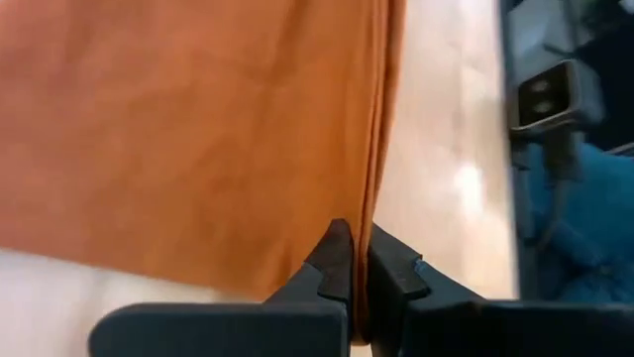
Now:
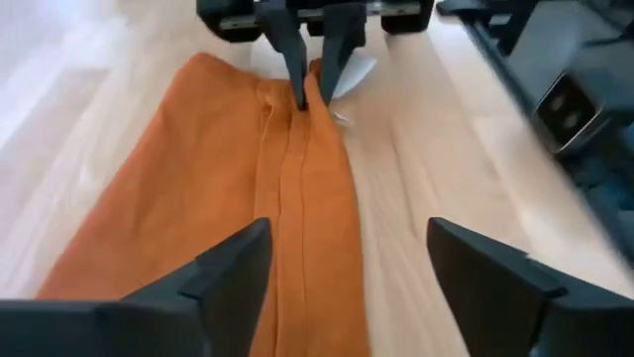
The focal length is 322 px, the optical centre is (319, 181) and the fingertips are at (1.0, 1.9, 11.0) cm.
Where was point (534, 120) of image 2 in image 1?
[510, 92]
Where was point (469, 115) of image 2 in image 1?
[463, 61]
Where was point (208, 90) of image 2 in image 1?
out of view
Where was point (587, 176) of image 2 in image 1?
[524, 159]
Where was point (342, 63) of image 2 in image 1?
out of view
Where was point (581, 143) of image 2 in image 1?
[537, 130]
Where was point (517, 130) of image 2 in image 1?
[492, 95]
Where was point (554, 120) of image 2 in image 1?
[528, 100]
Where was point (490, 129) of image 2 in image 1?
[472, 83]
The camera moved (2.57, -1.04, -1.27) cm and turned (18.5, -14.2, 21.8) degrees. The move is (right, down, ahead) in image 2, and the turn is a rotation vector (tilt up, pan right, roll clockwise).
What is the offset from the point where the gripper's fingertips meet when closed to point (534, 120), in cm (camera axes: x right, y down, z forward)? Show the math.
Match in image 1: (510, 92)
Lens distortion: small
Corrected for the turn = (510, 92) rotated by (-18.5, 14.2, -21.8) degrees = (580, 103)
Shift in x = 580 - 534 = 46 px
Pixels from centre = 580 - 319 = 261 px
Depth = (focal length * move right - pixels from centre * move ahead) / shift = (322 * 2.57 - 261 * (-1.27)) / 46 = (827.54 - (-331.47)) / 46 = 1159.01 / 46 = 25.2 cm
Right of the camera ~ 17.0 cm
Down from the camera ~ -4.8 cm
From the fingertips = (right, down, depth) - fingertips = (17.0, -4.8, 25.2) - (1.0, 1.9, 11.0) = (16.0, -6.7, 14.2) cm
Would the fingertips close on that exact spot? no
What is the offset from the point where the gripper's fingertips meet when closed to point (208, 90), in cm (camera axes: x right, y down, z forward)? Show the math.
Match in image 1: out of view, so can't triangulate
Depth ~ 28.3 cm
Right of the camera = (x - centre x) * depth / focal length = (208 - 319) * 28.3 / 322 = -9.8 cm
Down from the camera = (y - centre y) * depth / focal length = (90 - 181) * 28.3 / 322 = -8.0 cm
From the fingertips = (right, down, depth) - fingertips = (-9.8, -8.0, 28.3) - (1.0, 1.9, 11.0) = (-10.8, -9.9, 17.3) cm
Would the fingertips close on that exact spot? no
